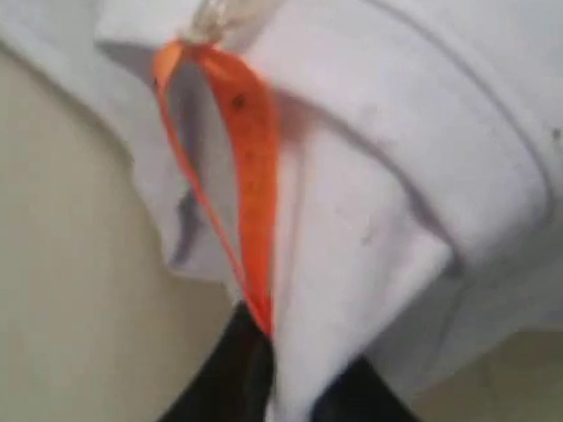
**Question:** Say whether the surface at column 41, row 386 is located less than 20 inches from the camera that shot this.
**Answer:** yes

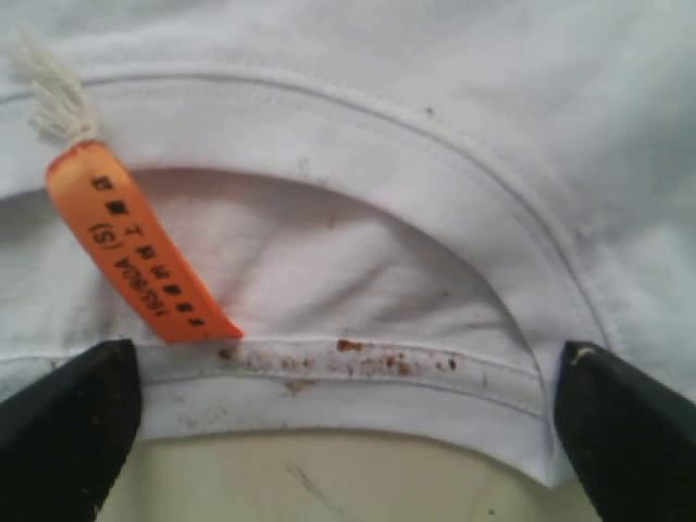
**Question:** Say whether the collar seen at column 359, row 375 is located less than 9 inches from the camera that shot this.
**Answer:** yes

